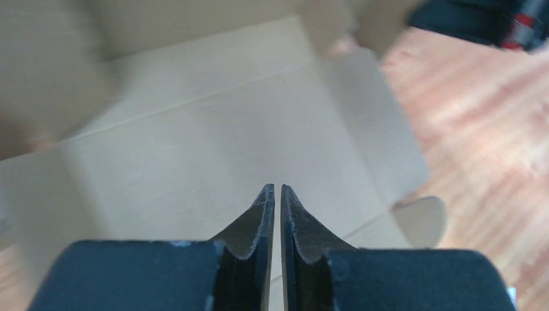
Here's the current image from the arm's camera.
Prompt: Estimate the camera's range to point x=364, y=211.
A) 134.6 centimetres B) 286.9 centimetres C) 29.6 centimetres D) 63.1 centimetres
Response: C

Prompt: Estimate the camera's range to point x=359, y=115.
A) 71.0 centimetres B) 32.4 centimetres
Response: B

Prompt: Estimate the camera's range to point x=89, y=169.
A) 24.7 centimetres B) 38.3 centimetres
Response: A

